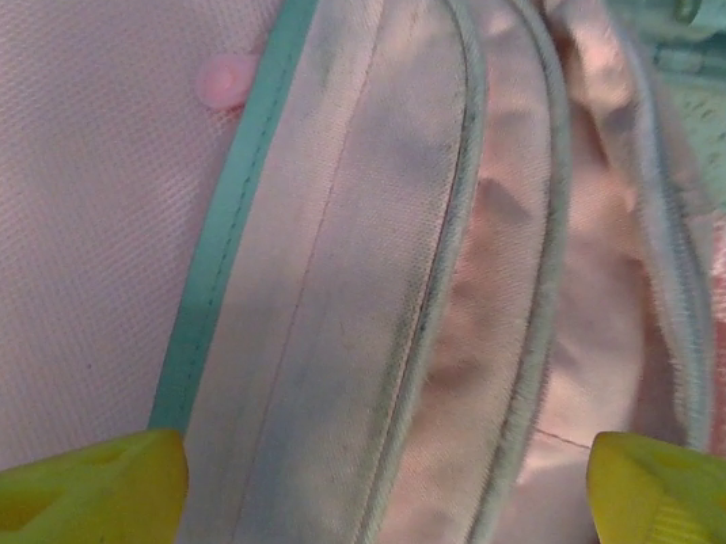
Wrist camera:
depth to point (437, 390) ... 12.5cm
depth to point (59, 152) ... 14.4cm
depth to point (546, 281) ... 12.5cm
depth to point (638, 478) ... 7.5cm
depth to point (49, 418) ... 14.2cm
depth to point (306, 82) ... 12.6cm
